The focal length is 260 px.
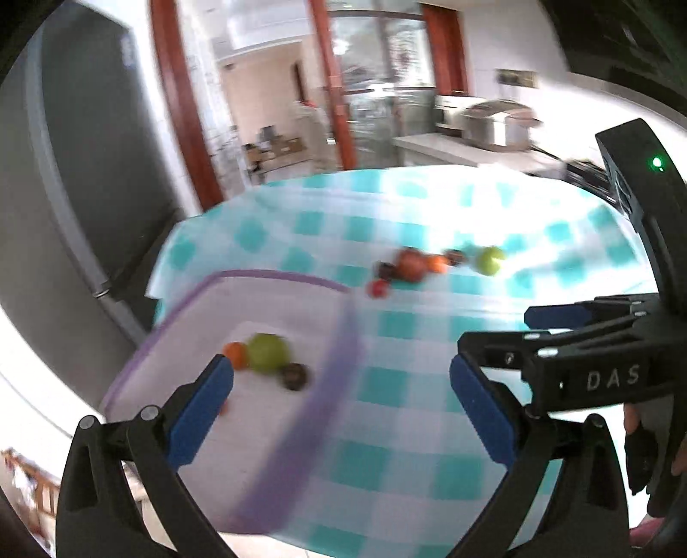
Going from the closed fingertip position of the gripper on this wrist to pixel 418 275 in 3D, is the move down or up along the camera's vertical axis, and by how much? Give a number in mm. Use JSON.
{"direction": "up", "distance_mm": 53}

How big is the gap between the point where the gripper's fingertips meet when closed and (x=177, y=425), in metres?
0.087

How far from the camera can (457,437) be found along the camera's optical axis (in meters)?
0.257

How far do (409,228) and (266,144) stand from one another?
4254 millimetres

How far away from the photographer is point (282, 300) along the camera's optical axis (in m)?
0.389

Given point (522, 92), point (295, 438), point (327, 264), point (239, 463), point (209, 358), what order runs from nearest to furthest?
1. point (295, 438)
2. point (239, 463)
3. point (209, 358)
4. point (327, 264)
5. point (522, 92)

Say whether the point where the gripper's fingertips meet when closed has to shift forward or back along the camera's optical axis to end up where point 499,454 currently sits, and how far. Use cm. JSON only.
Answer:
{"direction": "back", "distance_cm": 7.0}

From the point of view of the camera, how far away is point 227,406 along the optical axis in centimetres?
33.5

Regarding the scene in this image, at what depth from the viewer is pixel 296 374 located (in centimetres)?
33.9

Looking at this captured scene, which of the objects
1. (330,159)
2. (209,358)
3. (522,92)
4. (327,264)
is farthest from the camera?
(330,159)

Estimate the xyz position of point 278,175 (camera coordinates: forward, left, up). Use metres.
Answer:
(3.075, 0.837, 1.407)

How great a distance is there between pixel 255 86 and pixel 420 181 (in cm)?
468.7

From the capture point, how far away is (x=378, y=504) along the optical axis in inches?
8.33

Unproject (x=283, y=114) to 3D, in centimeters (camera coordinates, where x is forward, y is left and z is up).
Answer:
(388.4, 107.9, 304.0)

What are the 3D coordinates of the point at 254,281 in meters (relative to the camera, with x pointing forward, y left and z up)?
(0.387, 0.137, 0.007)

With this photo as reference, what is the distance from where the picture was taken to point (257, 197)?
53.4 cm

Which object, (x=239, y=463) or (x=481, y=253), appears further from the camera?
(x=481, y=253)

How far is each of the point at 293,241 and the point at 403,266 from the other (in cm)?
23.2

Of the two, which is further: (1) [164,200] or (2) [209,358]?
(1) [164,200]

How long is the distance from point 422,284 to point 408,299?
0.159 feet

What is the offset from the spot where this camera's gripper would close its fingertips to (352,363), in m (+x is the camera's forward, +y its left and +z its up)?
(0.205, -0.012, -0.067)

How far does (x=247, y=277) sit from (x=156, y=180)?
0.950 meters

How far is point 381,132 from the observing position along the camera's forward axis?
1.379 meters

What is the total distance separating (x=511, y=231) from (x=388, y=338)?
0.366m

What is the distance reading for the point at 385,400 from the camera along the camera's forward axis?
31.5 cm

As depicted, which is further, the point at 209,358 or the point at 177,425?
the point at 209,358

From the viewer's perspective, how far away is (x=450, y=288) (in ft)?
1.494
